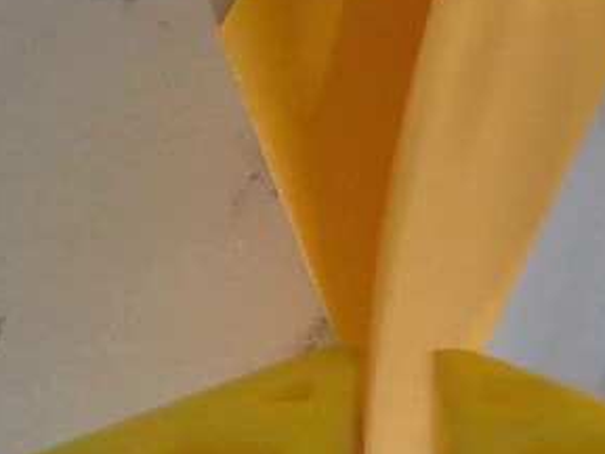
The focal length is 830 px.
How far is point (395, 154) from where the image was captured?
127mm

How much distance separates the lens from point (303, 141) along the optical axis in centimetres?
11.4

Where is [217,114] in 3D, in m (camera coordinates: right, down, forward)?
(-0.010, -0.014, 0.104)

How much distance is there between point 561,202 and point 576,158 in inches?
0.44

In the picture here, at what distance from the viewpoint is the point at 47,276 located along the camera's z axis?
100 mm

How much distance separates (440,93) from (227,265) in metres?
0.042

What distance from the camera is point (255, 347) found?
133 millimetres

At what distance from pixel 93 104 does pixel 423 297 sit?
0.258ft

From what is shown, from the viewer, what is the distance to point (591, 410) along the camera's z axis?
0.075m

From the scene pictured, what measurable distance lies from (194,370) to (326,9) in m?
0.057

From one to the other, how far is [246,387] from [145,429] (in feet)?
0.037

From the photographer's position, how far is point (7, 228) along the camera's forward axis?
0.093m

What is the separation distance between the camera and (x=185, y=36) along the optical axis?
0.095 meters

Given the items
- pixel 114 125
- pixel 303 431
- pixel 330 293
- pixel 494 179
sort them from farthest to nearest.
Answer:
1. pixel 494 179
2. pixel 330 293
3. pixel 114 125
4. pixel 303 431

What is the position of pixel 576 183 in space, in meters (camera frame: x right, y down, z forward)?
(0.062, -0.010, 0.180)

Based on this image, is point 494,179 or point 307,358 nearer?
point 307,358

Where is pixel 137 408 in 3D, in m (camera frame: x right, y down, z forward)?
(-0.023, 0.025, 0.122)

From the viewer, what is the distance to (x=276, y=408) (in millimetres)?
78

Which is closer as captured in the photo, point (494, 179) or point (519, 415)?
point (519, 415)

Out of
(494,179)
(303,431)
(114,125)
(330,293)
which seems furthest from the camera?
(494,179)

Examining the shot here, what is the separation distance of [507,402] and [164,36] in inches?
2.11

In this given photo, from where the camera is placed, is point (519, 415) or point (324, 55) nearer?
point (519, 415)

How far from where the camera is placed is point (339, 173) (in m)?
0.121
